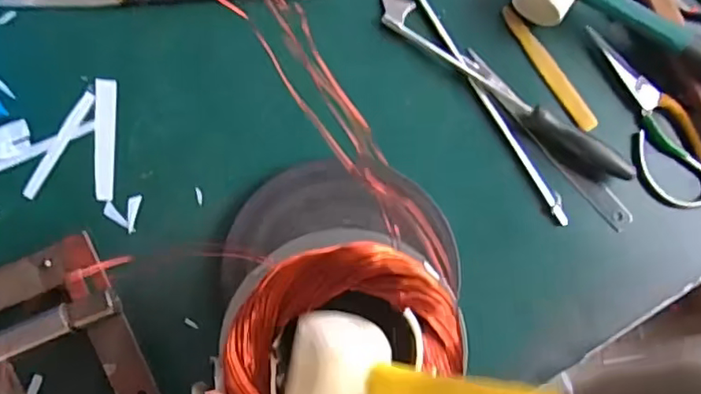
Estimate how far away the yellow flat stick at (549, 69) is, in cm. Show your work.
Endpoints: (503, 8), (592, 130)
Real size ≈ 13.2 cm
Size in pixels = sqrt((592 - 503)^2 + (130 - 8)^2) = 151 px
Focal length ≈ 590 px
Distance = focal length * real size / size in pixels = 590 * 13.2 / 151 = 51.6 cm
